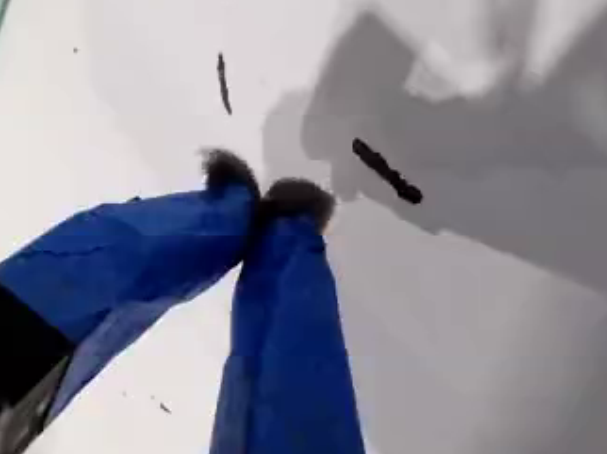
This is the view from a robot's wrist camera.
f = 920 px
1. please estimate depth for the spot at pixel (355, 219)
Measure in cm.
About 16.9 cm from the camera.
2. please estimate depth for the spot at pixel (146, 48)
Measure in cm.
About 19.8 cm from the camera.
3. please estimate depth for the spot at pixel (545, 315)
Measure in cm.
About 14.8 cm from the camera.
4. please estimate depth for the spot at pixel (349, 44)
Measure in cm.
About 16.2 cm from the camera.
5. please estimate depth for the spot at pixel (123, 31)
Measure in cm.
About 20.3 cm from the camera.
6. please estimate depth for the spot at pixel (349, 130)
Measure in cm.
About 16.6 cm from the camera.
